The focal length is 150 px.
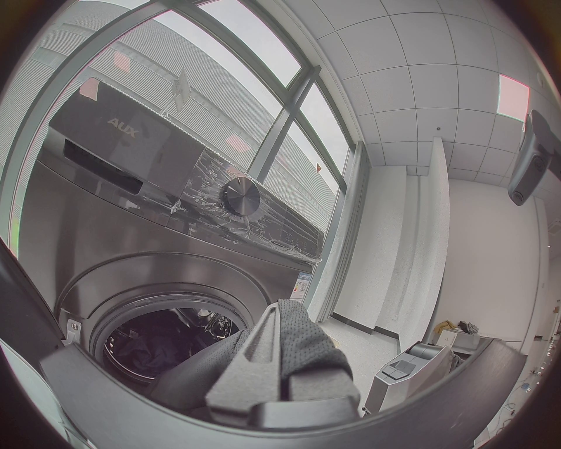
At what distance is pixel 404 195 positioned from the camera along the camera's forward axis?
2.066 meters

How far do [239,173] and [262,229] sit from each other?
102 millimetres

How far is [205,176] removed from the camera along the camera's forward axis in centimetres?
18.7

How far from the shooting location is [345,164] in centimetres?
223.7

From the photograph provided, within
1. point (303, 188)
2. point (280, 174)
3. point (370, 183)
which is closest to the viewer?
point (280, 174)

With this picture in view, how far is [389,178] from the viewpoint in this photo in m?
2.299

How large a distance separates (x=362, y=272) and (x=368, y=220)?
0.849m

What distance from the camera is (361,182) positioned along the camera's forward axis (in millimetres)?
2218

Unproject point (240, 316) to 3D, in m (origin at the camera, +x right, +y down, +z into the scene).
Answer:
(-0.078, 0.182, 0.266)

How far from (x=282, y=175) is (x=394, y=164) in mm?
2406

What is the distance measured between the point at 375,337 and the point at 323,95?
3309mm

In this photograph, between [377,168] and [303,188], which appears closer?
[303,188]

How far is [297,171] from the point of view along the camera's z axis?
1419 mm

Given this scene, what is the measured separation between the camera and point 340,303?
2056mm

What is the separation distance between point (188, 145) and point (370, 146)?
2.900 meters

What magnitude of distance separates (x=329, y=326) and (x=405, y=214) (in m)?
2.109

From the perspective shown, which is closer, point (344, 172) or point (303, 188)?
point (303, 188)

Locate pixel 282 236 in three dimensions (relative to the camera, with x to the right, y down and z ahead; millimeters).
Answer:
(5, 26, 303)

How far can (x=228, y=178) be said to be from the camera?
21.6 cm

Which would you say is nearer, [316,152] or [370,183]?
[316,152]

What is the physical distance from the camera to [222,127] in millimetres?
893

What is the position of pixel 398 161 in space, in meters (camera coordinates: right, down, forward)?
(2.115, -1.114, 2.161)

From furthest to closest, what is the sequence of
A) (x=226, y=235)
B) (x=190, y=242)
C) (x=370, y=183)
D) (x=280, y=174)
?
(x=370, y=183) → (x=280, y=174) → (x=226, y=235) → (x=190, y=242)
